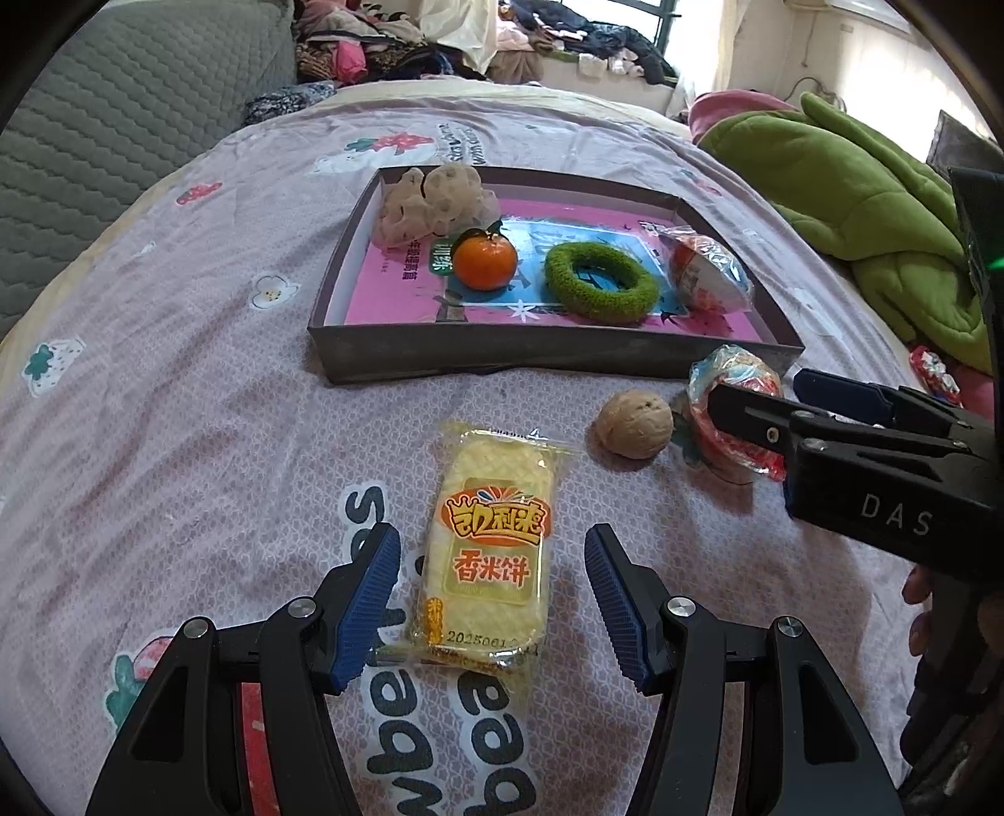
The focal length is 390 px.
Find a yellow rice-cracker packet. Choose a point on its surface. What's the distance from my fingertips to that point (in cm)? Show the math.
Where the fingertips would meet: pixel (495, 531), depth ≈ 13.1 cm
Yellow rice-cracker packet: pixel (490, 553), depth ≈ 11.6 cm
Ahead = object depth - fingertip depth = 11.6 - 13.1 = -1.5 cm
Right of the fingertips ≈ -0.1 cm
Down from the fingertips ≈ 0.3 cm
Straight-line distance = √(ahead² + right² + down²) = √((-1.5)² + (-0.1)² + 0.3²) = 1.5 cm
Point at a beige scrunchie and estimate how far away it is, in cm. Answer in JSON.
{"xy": [433, 201], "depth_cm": 22.7}
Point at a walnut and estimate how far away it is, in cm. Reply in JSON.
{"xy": [634, 424], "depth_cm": 15.0}
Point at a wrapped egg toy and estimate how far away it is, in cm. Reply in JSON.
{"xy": [710, 270], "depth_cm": 20.6}
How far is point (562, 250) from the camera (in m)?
0.23
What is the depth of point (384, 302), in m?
0.21
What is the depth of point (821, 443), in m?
0.08
